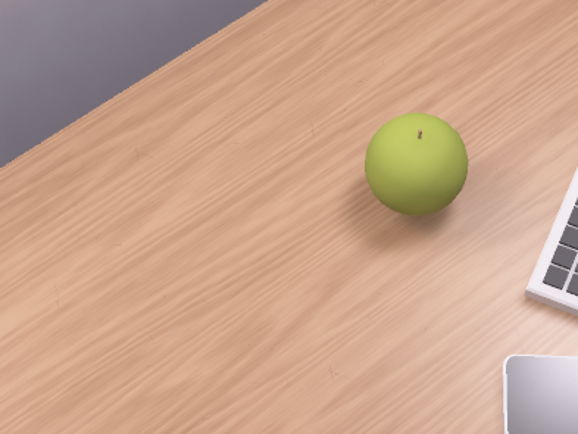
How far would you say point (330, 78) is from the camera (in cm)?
118.6

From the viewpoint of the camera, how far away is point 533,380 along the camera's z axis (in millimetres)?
1034

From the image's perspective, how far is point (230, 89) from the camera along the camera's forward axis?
1182 mm

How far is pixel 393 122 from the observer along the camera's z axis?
42.61 inches

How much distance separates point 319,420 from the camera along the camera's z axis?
1.029m
